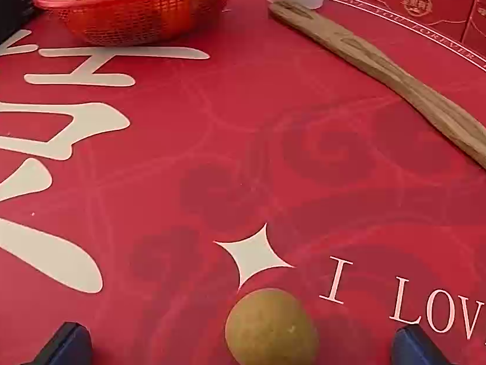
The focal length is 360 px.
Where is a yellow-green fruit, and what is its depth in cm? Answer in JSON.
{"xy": [271, 342], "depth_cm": 9.5}
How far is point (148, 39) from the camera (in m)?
0.221
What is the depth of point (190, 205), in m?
0.147
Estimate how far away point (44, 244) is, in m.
0.136
